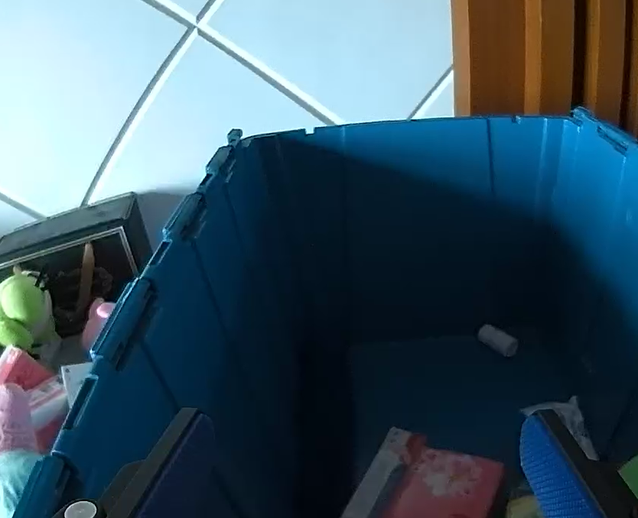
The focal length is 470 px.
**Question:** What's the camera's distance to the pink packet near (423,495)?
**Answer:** 359 mm

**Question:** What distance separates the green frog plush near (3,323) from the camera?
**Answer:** 537 mm

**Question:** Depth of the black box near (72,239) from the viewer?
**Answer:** 657 mm

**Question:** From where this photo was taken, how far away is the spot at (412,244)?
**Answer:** 546 mm

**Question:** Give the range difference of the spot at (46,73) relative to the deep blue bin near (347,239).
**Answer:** 95 mm

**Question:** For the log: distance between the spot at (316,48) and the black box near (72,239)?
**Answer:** 499 mm

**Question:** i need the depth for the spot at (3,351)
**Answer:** 537 mm

